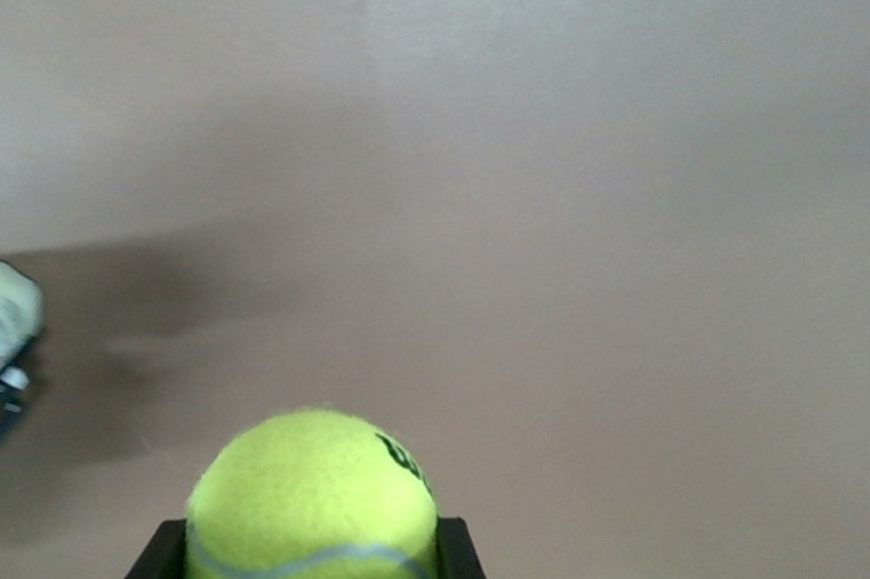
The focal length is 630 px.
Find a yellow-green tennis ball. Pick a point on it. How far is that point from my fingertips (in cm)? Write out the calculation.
Where the fingertips would meet: at (313, 544), depth ≈ 16.4 cm
Yellow-green tennis ball: at (312, 527), depth ≈ 12.8 cm
Forward = object depth − fingertip depth = 12.8 − 16.4 = -3.6 cm
Right of the fingertips ≈ 0.2 cm
Down from the fingertips ≈ -1.6 cm
Distance = √(forward² + right² + down²) = √((-3.6)² + 0.2² + (-1.6)²) = 3.9 cm
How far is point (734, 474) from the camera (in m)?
0.566
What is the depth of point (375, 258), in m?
0.486
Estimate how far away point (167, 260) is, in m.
0.486
